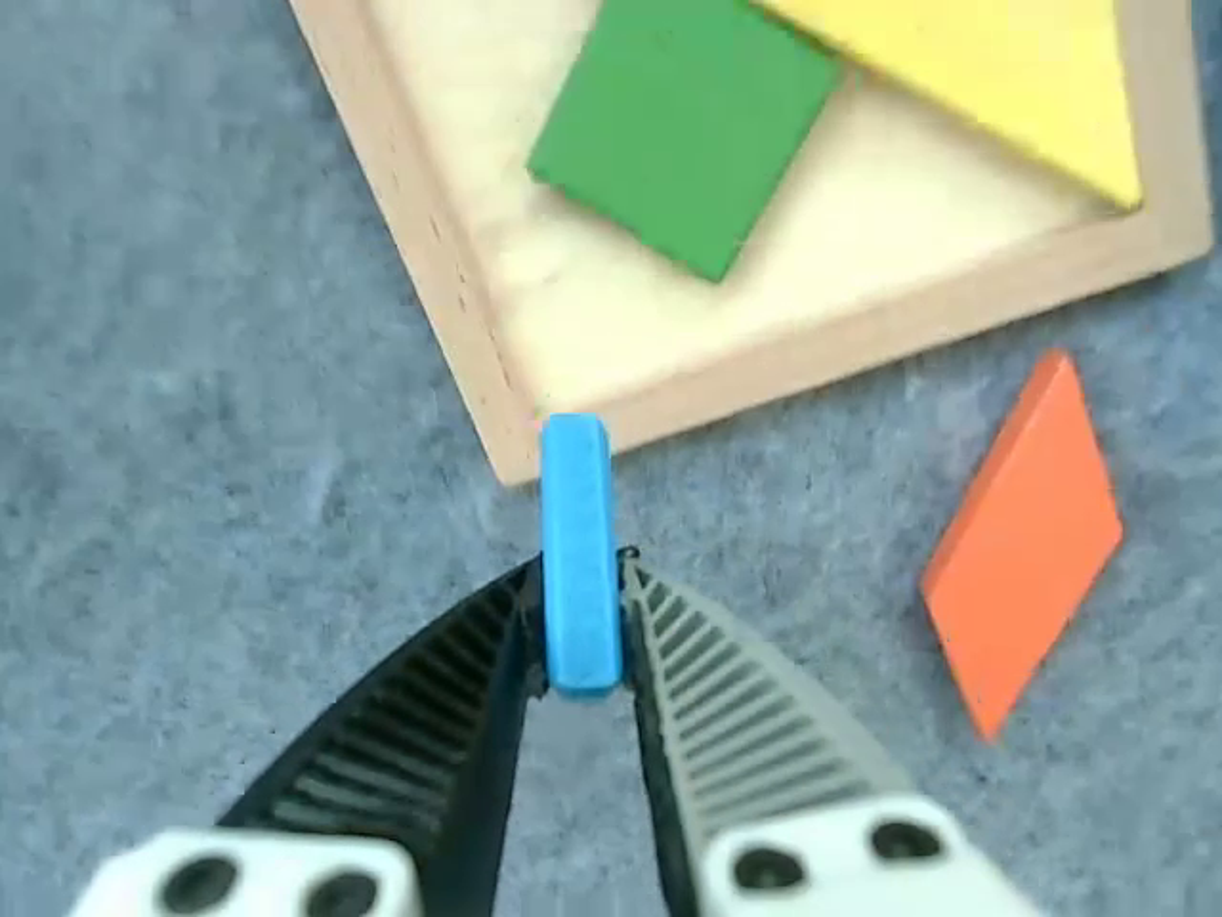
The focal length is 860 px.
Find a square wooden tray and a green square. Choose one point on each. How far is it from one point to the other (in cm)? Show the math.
Square wooden tray: at (909, 237), depth ≈ 14.0 cm
Green square: at (690, 104), depth ≈ 12.9 cm
Difference in the image plane ≈ 4.0 cm
Depth difference = 14.0 - 12.9 = 1.1 cm
Total distance = √(difference in the image plane² + depth difference²) = √(4.0² + 1.1²) = 4.1 cm
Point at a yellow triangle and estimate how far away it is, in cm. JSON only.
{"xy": [1028, 67], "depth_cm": 12.4}
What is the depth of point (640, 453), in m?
0.161
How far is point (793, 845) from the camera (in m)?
0.074
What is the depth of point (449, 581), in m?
0.174
